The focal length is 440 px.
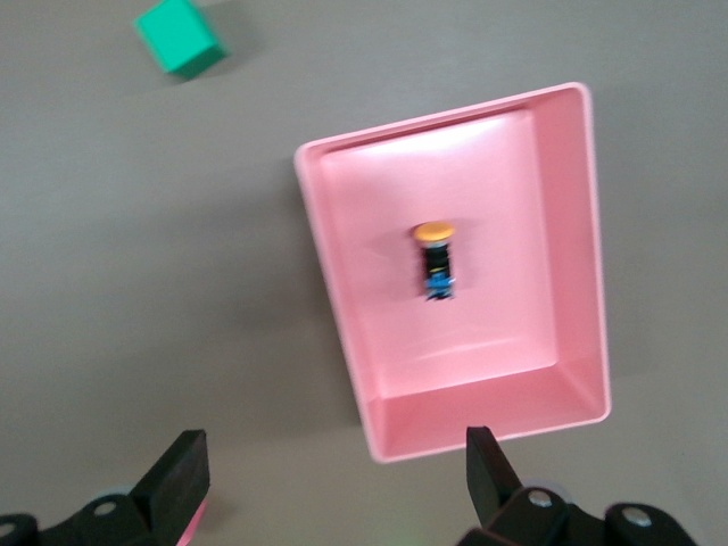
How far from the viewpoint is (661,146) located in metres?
0.46

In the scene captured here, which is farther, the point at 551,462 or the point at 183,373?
the point at 551,462

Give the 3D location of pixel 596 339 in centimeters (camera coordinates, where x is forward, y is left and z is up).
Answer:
(43.7, -22.9, -6.5)

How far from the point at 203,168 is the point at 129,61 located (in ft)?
0.40

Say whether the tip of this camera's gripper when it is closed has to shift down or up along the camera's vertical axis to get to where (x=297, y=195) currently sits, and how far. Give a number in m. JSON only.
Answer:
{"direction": "up", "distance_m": 0.145}

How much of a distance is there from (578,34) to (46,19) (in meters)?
0.52

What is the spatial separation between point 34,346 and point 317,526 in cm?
43.1

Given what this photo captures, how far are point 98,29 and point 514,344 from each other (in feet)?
1.81

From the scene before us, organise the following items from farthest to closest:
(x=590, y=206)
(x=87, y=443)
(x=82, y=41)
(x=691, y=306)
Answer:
(x=87, y=443), (x=691, y=306), (x=82, y=41), (x=590, y=206)

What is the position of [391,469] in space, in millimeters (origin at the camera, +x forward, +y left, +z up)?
(576, -33, -256)

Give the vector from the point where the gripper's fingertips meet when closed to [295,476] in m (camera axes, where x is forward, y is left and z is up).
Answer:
(0.417, 0.084, -0.207)

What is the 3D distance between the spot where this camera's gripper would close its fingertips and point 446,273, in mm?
314

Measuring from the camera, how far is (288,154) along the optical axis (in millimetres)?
459

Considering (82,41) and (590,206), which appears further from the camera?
(82,41)

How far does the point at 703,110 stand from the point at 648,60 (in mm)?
79

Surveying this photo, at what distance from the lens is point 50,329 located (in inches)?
20.42

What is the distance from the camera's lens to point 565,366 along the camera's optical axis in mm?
514

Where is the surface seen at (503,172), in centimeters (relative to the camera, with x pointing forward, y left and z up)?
(46.5, -14.4, 10.8)

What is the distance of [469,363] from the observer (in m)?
0.53

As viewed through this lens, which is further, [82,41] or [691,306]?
[691,306]

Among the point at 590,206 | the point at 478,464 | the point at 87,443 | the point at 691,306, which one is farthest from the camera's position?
the point at 87,443

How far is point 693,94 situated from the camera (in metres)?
0.44

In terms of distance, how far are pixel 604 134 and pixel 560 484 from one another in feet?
1.46

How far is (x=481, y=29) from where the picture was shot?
424 mm

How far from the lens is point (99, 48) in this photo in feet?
1.41

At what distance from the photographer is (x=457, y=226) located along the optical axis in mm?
483

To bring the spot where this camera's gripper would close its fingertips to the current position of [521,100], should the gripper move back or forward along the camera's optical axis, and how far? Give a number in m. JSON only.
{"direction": "forward", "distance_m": 0.214}
